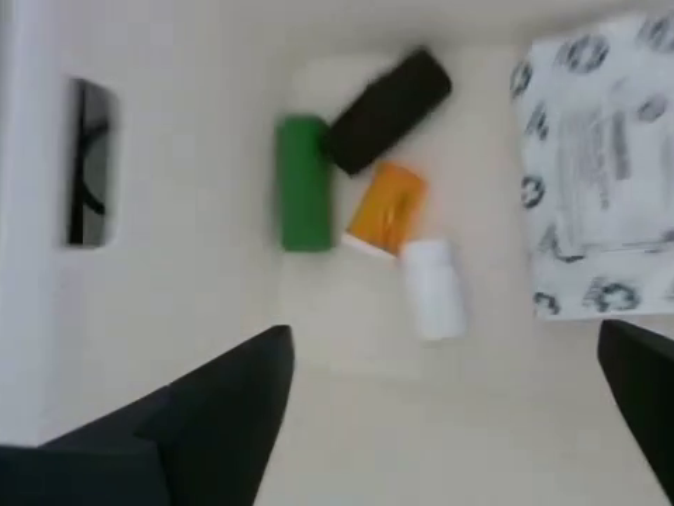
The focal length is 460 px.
The gripper's vertical error to the packet at <621, 169>, expressed in its own frame, is 11mm up.
The forward offset of the packet at <621, 169> from the gripper's fingertips along the gripper's pointing direction is 185mm.
In this image, the packet at <621, 169> sits on the gripper's right.
The white bottle at <428, 287> lies ahead of the gripper tips, along the gripper axis, by 224mm.
